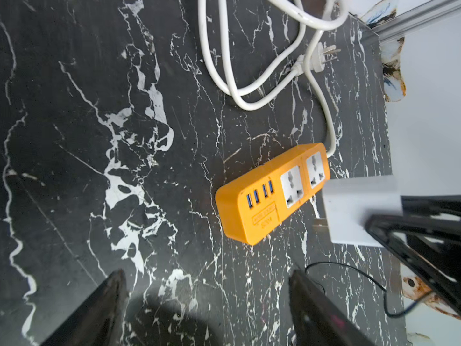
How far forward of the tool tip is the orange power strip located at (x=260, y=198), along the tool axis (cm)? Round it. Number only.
10
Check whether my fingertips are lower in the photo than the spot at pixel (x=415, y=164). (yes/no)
Yes
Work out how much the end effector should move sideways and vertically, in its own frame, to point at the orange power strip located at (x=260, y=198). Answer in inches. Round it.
right: 2; down: 1
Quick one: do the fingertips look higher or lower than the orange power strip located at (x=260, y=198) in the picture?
Lower
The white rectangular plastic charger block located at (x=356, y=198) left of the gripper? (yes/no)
No
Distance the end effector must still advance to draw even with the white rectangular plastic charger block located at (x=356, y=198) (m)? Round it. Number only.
0.07
